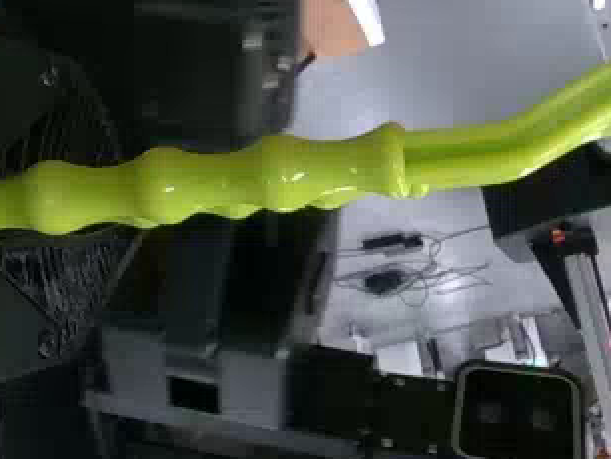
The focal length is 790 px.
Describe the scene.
A glossy yellow-green object with a bumpy, wavy section stretches across the view in front of dark equipment. Behind it is a pale grey floor with black cables and small dark devices lying on it. More black equipment is at the right and along the bottom.
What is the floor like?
A smooth, pale grey floor.
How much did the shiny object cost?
Can't tell from the photo.
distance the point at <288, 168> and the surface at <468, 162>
3.4 centimeters
